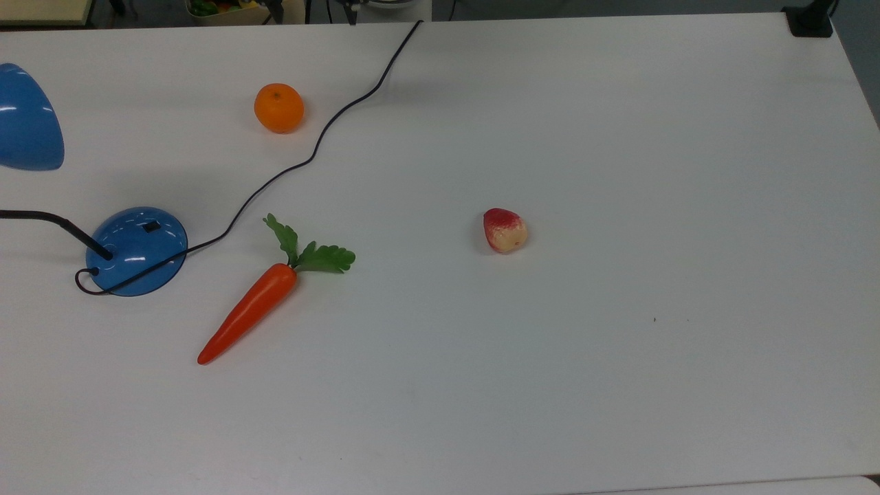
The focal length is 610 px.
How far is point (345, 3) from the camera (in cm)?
71.2
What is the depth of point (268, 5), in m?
0.728
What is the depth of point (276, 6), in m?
0.740
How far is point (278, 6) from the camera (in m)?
0.747
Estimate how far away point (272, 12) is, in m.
0.741
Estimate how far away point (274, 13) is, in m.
0.743
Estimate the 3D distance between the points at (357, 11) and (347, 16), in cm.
1.3
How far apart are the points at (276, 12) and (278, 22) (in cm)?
1.8
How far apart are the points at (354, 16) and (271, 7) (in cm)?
9.8
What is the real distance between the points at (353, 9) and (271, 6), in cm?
9.6
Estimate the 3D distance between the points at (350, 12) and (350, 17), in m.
0.007
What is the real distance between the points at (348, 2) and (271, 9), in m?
0.100
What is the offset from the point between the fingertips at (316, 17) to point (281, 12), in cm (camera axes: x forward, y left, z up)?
-0.3, 4.3, 0.5
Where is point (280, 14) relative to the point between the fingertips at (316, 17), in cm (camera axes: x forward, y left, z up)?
-0.6, 4.3, 0.2
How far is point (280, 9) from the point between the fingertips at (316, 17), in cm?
4.4
